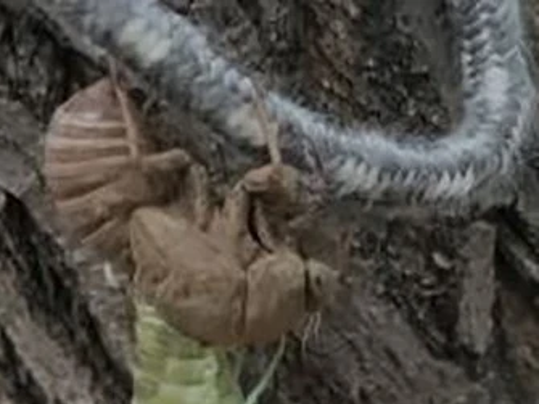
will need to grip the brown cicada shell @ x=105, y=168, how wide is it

0.016 m

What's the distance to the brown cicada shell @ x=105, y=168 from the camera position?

0.324 m

